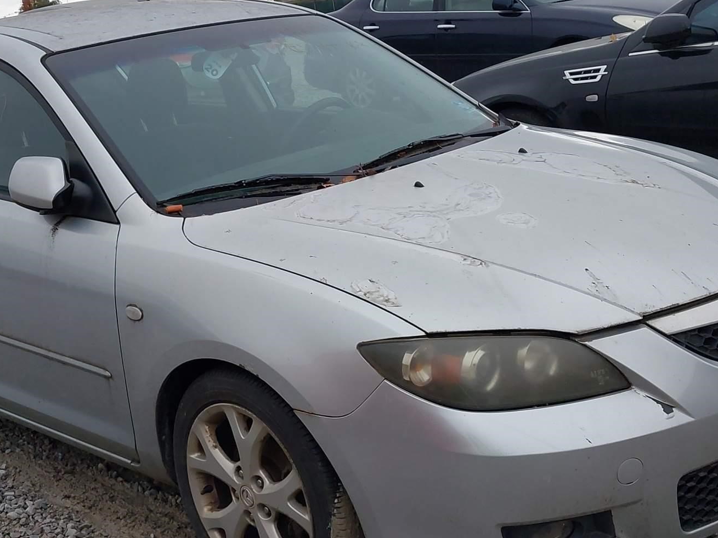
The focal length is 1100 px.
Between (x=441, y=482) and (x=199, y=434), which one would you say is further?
(x=199, y=434)

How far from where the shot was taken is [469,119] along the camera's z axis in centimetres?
411

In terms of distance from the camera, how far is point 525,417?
254 centimetres

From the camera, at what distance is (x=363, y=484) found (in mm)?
2661

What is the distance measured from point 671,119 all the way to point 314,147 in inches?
125

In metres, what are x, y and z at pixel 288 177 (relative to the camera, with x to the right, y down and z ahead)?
(-0.22, -0.28, 3.41)

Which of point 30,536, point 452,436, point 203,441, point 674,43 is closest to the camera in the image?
point 452,436

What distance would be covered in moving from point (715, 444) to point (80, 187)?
196 centimetres

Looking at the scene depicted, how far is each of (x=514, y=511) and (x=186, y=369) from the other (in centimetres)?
102

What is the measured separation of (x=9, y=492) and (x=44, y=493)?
15 centimetres

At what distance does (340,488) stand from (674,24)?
4174mm

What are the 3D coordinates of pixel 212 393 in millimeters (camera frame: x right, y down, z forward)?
(-398, 337, 2953)

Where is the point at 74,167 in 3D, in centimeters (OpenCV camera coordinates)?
(-90, -32, 345)

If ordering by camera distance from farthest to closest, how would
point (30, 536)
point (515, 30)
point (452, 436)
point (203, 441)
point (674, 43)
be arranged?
point (515, 30) > point (674, 43) > point (30, 536) > point (203, 441) > point (452, 436)

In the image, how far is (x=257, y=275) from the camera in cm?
286

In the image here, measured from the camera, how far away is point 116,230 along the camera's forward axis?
3.27 meters

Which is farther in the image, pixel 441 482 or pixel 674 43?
pixel 674 43

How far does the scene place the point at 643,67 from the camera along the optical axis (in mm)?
6352

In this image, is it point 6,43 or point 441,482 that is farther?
point 6,43

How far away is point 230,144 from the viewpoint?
355 cm

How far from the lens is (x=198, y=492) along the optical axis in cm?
316

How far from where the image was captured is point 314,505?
2778 millimetres

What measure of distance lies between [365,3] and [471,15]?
5.34 feet
